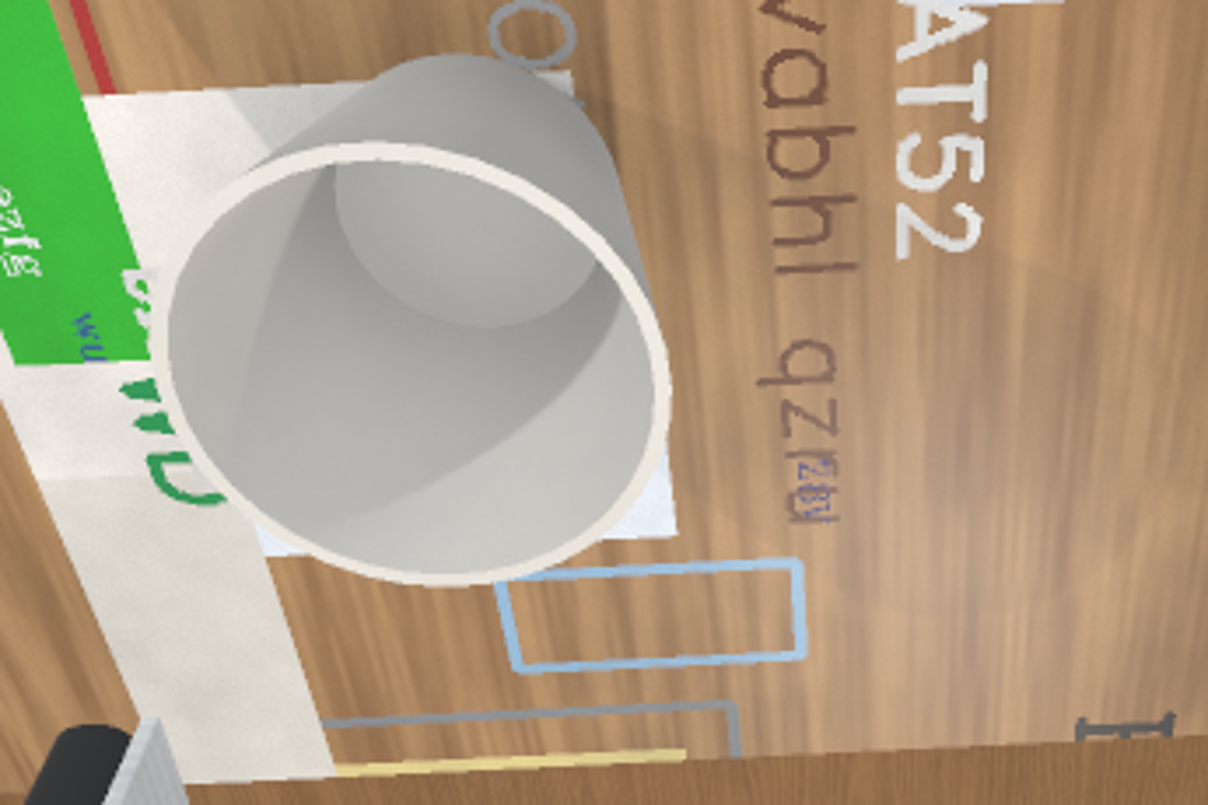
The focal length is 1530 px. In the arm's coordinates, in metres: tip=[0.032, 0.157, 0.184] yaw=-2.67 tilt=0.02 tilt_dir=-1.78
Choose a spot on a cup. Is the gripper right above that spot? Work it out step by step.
Cup: at (421, 330)
Going straight down, the gripper lands at: (750, 34)
Error right in the image ~ -0.072 m
Error up in the image ~ -0.062 m
Image right, in the arm's axes = (cos(yaw), sin(yaw)) = (cos(-2.67), sin(-2.67)) = (-0.891, -0.454)
Image up, in the arm's axes = (-sin(yaw), cos(yaw)) = (0.454, -0.891)
Move = error right * image right + error up * image up = -0.072 * (-0.891, -0.454) + (-0.062) * (0.454, -0.891) = (0.036, 0.088) m
New position = tip + move = (0.032, 0.157) + (0.036, 0.088) = (0.068, 0.245) m
Distance to move = sqrt(0.036**2 + 0.088**2) = 0.095 m
Lined up (within 0.02 m)? 0.095 >= 0.02, so no
